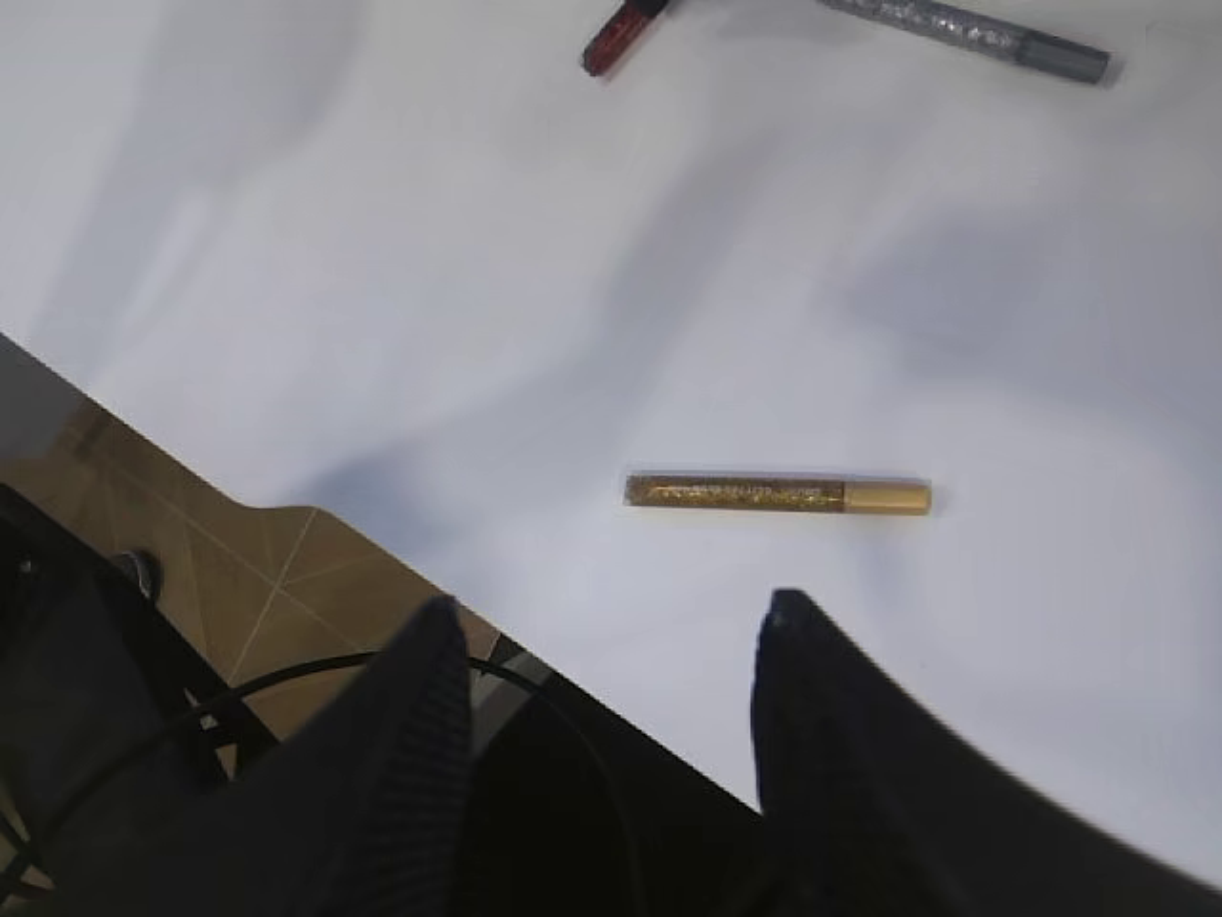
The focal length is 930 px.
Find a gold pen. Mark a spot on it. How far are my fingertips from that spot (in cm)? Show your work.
Where the fingertips would meet: at (605, 617), depth ≈ 12.1 cm
Gold pen: at (778, 495), depth ≈ 39.6 cm
Ahead = object depth − fingertip depth = 39.6 − 12.1 = 27.5 cm
Right of the fingertips ≈ 7.0 cm
Down from the fingertips ≈ 0.6 cm
Total distance = √(ahead² + right² + down²) = √(27.5² + 7.0² + 0.6²) = 28.4 cm
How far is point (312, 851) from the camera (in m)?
0.067
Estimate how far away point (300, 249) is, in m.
0.521
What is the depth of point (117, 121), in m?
0.585
